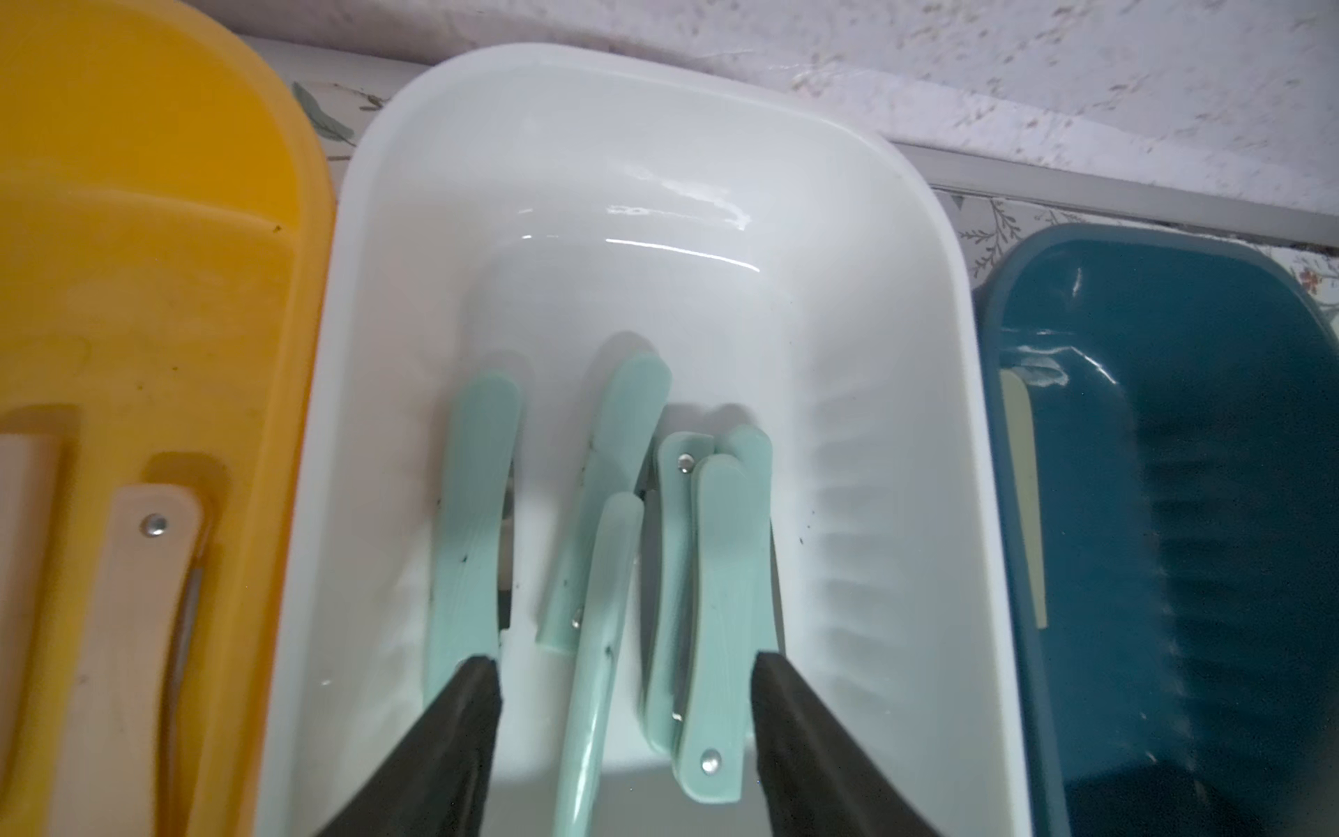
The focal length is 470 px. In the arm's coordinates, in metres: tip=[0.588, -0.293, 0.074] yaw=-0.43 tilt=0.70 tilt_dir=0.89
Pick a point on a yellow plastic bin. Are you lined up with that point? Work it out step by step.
Yellow plastic bin: at (169, 201)
Where the gripper would land if lowered straight down: (606, 629)
Offset right in the image ≈ -0.134 m
Offset up in the image ≈ 0.119 m
Image right, in the arm's axes = (cos(yaw), sin(yaw)) = (cos(-0.43), sin(-0.43)) = (0.909, -0.417)
Image up, in the arm's axes = (-sin(yaw), cos(yaw)) = (0.417, 0.909)
Move = offset right × image right + offset up × image up = -0.134 × (0.909, -0.417) + 0.119 × (0.417, 0.909) = (-0.072, 0.164) m
Target = tip + move = (0.588, -0.293) + (-0.072, 0.164) = (0.516, -0.129) m
Distance to move = √((-0.072)² + 0.164²) = 0.179 m
Lined up (within 0.02 m)? 0.179 ≥ 0.02, so no
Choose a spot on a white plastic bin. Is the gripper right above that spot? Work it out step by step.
White plastic bin: at (588, 207)
Where the gripper would land if lowered straight down: (606, 629)
Offset right in the image ≈ -0.008 m
Offset up in the image ≈ 0.122 m
Image right, in the arm's axes = (cos(yaw), sin(yaw)) = (cos(-0.43), sin(-0.43)) = (0.909, -0.417)
Image up, in the arm's axes = (-sin(yaw), cos(yaw)) = (0.417, 0.909)
Move = offset right × image right + offset up × image up = -0.008 × (0.909, -0.417) + 0.122 × (0.417, 0.909) = (0.044, 0.114) m
Target = tip + move = (0.588, -0.293) + (0.044, 0.114) = (0.632, -0.179) m
Distance to move = √(0.044² + 0.114²) = 0.122 m
Lined up (within 0.02 m)? 0.122 ≥ 0.02, so no
